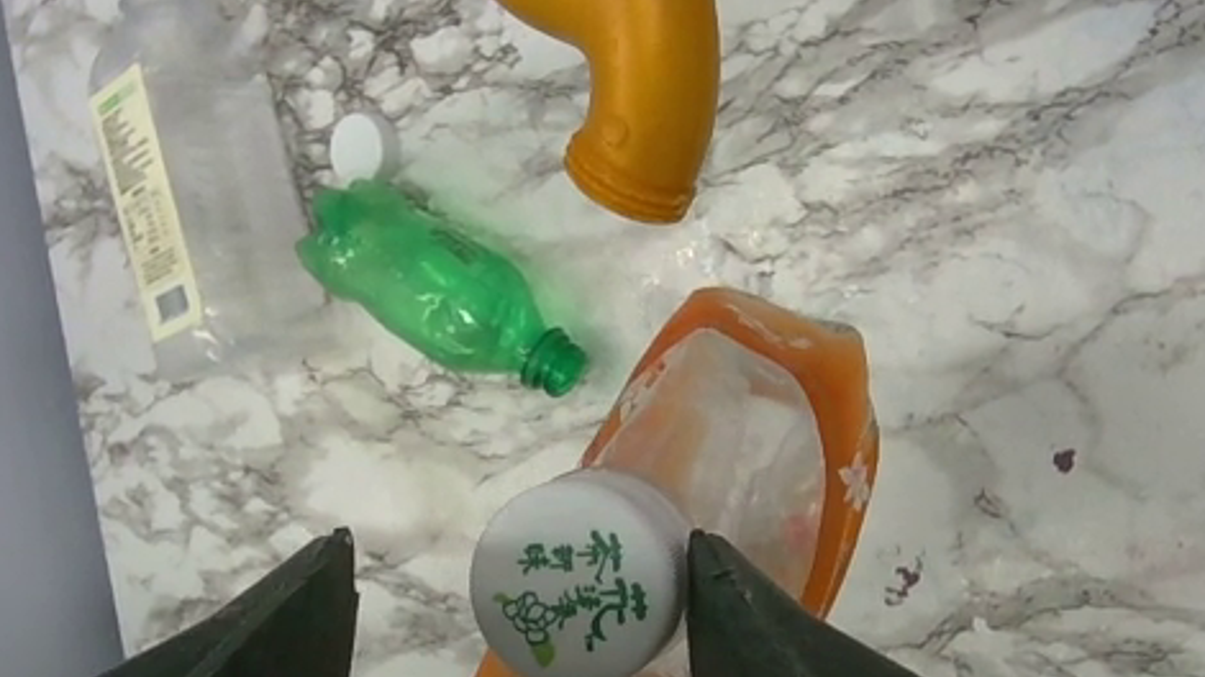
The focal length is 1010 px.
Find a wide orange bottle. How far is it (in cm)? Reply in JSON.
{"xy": [739, 432], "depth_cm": 18.3}
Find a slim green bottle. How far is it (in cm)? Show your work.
Position in the image: (449, 296)
Opposite edges: (316, 211), (578, 378)
Size in the image = sqrt((578 - 316)^2 + (378 - 211)^2) = 311 px
Actual size ≈ 15.7 cm
Distance = focal length * actual size / size in the image = 1010 * 15.7 / 311 = 51.0 cm
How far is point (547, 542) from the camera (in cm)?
13.7
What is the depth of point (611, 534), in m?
0.134
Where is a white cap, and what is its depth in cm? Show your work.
Position in the image: (580, 565)
Opposite edges: (470, 580), (685, 580)
Size in the image = 685 - 470 = 215 px
Actual size ≈ 3.0 cm
Distance = focal length * actual size / size in the image = 1010 * 3.0 / 215 = 14.1 cm
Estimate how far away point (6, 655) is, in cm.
72.1
